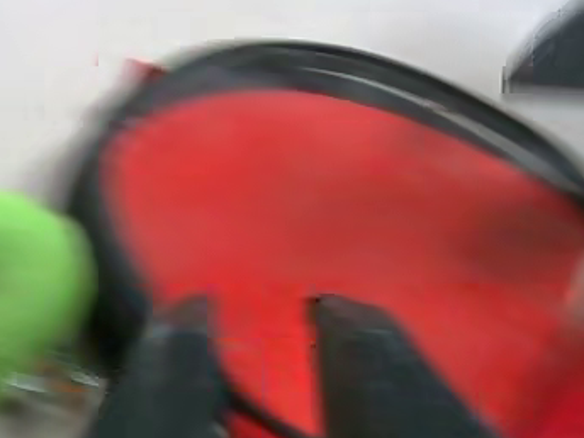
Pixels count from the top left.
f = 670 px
So how far away from us is the spot at pixel (455,199) in this picture?
[A] 0.37 m [B] 0.23 m [C] 0.14 m

B

What is the distance between the spot at pixel (455,199) and the spot at pixel (201,406), measured point to point?
[A] 0.10 m [B] 0.18 m [C] 0.32 m

B

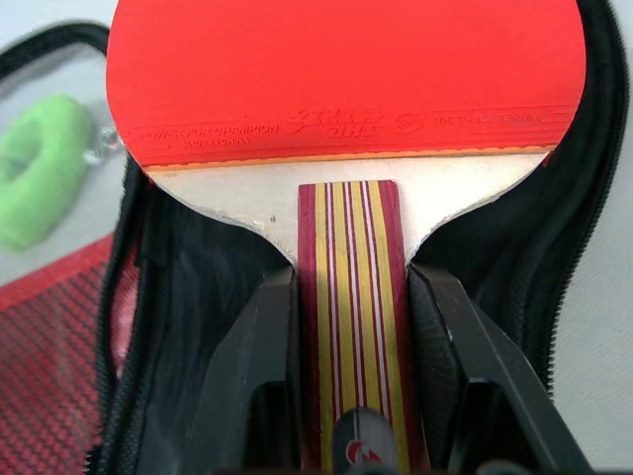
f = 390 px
So how far away from us is the spot at pixel (89,331) in this picture?
[A] 0.13 m [B] 0.21 m

A

What is the distance between the spot at pixel (365,215) and the spot at pixel (89,331), measured point to point?
[A] 0.02 m [B] 0.10 m [C] 0.06 m [D] 0.04 m

B

